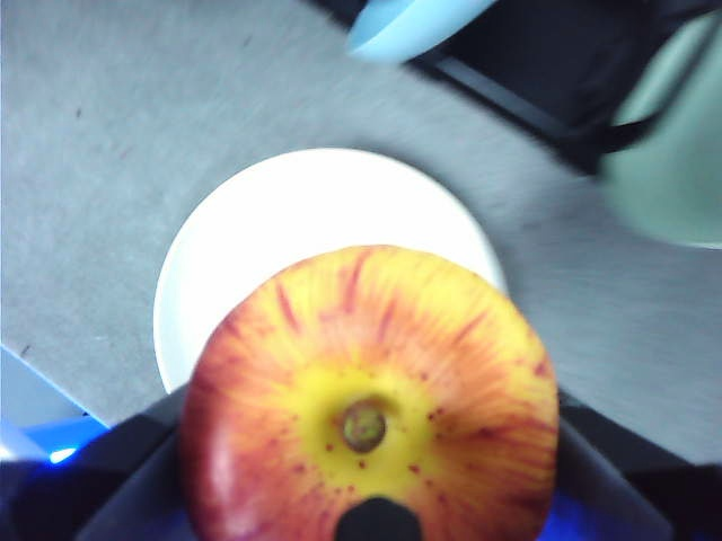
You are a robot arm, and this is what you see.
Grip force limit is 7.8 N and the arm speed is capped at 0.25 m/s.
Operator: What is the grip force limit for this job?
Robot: 7.8 N
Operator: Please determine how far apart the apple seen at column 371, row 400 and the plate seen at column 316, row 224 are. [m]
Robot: 0.236
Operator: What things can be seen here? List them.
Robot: apple, white round dish, pale green item, light blue item, black rack-like object, gripper
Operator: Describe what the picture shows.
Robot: A gripper's-eye view looks down on a grey surface, with a piece of fruit close to the camera, a round dish below it, and some pastel-coloured items by a dark object.
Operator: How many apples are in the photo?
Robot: one
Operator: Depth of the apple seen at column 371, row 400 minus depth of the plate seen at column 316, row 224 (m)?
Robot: -0.228
